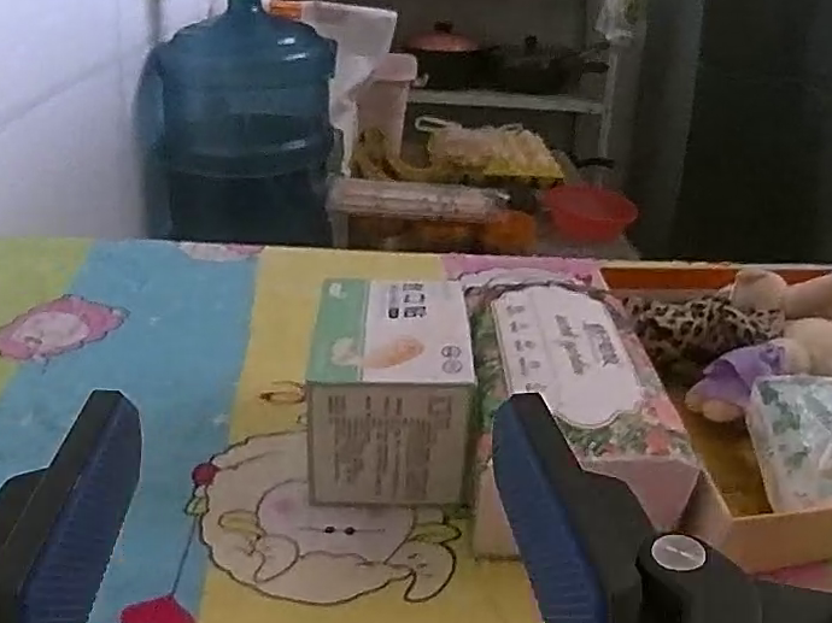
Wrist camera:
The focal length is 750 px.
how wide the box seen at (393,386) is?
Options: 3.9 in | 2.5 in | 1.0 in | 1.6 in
2.5 in
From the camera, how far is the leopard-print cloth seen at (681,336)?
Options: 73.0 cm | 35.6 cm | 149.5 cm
35.6 cm
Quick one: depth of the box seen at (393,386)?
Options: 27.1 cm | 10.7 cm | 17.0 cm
27.1 cm
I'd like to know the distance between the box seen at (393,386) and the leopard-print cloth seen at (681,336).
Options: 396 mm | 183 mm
183 mm
